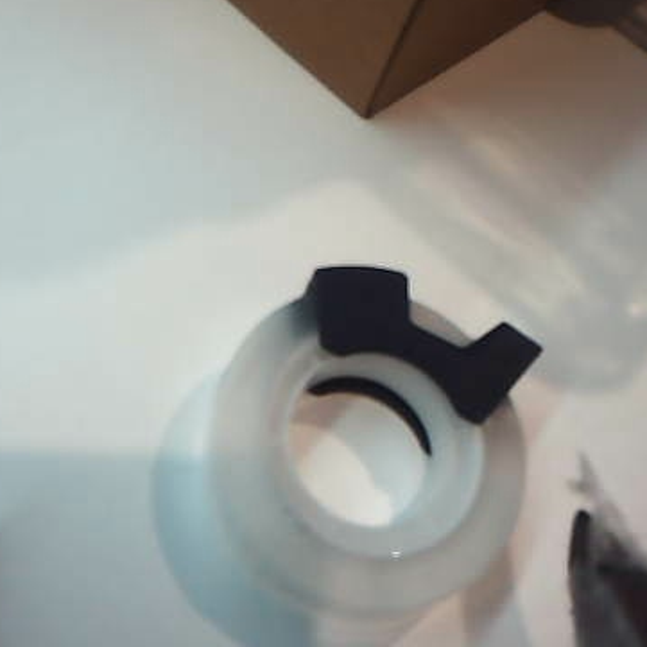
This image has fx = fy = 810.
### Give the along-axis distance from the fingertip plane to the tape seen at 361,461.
Approx. 3.4 cm.

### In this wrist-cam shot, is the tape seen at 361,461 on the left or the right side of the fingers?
Looks like right.

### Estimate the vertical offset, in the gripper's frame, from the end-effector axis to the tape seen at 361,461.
Move 2.1 cm down.

